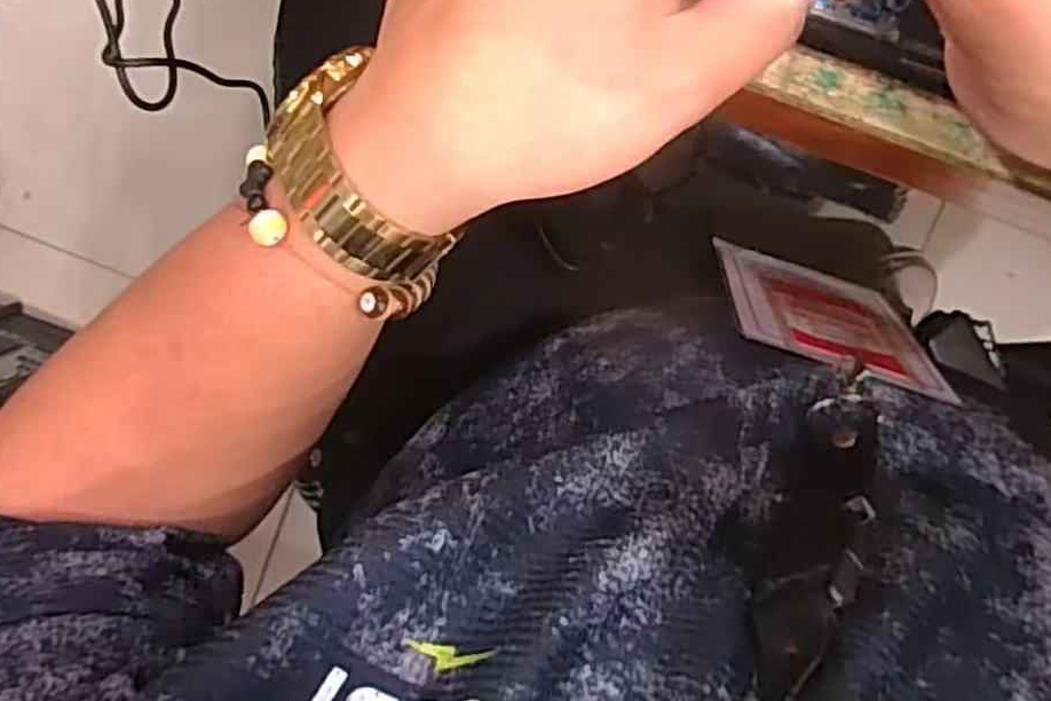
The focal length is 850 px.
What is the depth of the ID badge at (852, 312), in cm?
40.8
